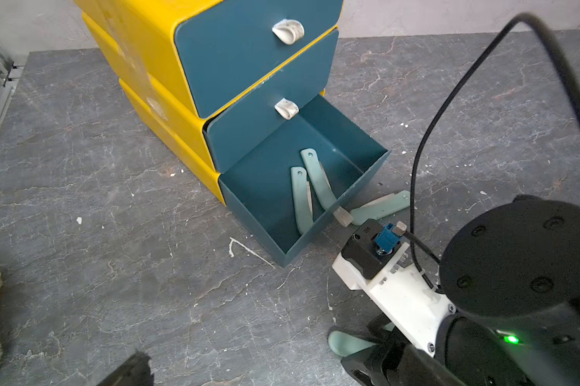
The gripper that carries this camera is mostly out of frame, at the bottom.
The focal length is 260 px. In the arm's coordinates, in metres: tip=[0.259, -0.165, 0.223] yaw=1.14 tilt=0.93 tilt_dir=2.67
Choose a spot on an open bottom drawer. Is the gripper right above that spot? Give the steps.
Open bottom drawer: at (261, 190)
Going straight down, the gripper lands at: (267, 363)
Gap right in the picture: about -0.013 m
Gap up in the picture: about 0.202 m
Picture right, in the arm's axes = (cos(yaw), sin(yaw)) = (cos(1.14), sin(1.14)) = (0.418, 0.909)
Picture up, in the arm's axes = (-sin(yaw), cos(yaw)) = (-0.909, 0.418)
Move = gap right * picture right + gap up * picture up = -0.013 * (0.418, 0.909) + 0.202 * (-0.909, 0.418) = (-0.189, 0.073) m
Target = tip + move = (0.259, -0.165) + (-0.189, 0.073) = (0.070, -0.092) m
Distance to move = sqrt((-0.189)^2 + 0.073^2) = 0.203 m
Lined up (within 0.02 m)? 0.203 >= 0.02, so no
